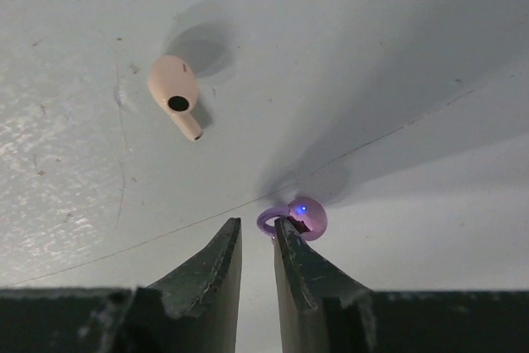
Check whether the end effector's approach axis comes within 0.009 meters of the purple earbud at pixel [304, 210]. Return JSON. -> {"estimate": false}
